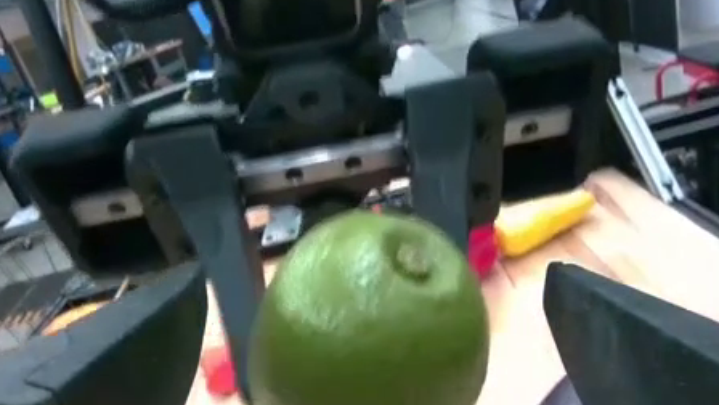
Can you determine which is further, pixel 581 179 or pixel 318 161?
pixel 581 179

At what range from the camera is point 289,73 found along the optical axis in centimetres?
16.7

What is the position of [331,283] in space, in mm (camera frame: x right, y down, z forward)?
(-5, 14, 91)

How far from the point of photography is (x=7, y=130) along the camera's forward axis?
3741 millimetres

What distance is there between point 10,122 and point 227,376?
13.693 feet

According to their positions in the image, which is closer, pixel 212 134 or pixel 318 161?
pixel 212 134

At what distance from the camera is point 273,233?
0.68 m

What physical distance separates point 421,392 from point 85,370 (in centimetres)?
5.2

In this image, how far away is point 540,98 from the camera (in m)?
0.17

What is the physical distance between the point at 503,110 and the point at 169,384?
4.48 inches

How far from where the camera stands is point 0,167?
154.37 inches

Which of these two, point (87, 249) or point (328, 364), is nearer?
point (328, 364)

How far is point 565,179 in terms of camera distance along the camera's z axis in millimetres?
191

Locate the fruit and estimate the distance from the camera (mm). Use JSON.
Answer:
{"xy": [369, 338], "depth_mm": 86}

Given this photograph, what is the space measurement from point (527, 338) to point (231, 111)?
1.098ft

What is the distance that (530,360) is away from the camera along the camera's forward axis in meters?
0.40

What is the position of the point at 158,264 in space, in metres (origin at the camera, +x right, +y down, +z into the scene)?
(-0.073, 0.022, 0.184)

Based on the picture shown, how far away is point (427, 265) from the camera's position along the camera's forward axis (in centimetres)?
9.3
